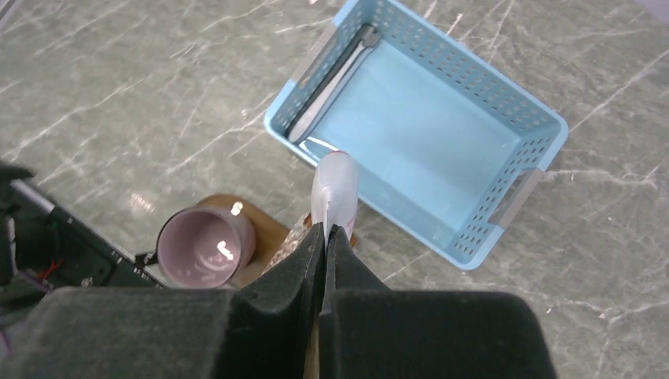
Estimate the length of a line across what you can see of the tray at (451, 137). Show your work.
True size ≈ 29.7 cm
Edges: (310, 50), (523, 201)
Size in the image = √((523 - 310)² + (201 - 50)²) = 261 px
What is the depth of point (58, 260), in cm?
45.2
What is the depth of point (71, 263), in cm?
45.4
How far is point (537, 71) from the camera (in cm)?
47.7
